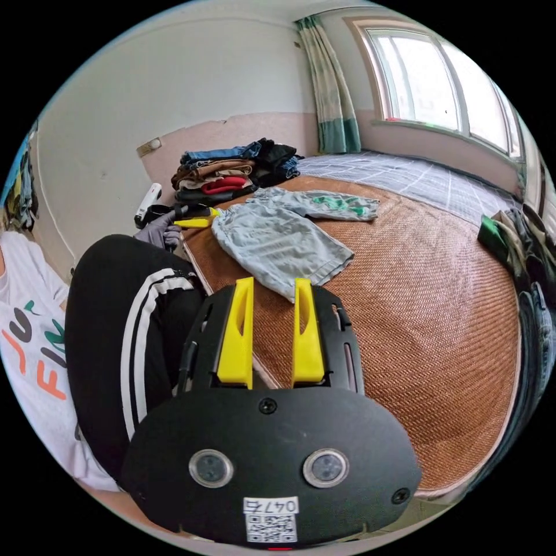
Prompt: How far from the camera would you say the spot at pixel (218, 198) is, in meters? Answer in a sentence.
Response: Measured from the camera, the spot at pixel (218, 198) is 0.762 meters away.

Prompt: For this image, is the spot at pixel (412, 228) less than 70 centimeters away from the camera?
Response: Yes.

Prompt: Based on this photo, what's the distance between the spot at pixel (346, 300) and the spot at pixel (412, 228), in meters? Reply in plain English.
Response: Straight-line distance, the spot at pixel (346, 300) to the spot at pixel (412, 228): 0.353 meters.

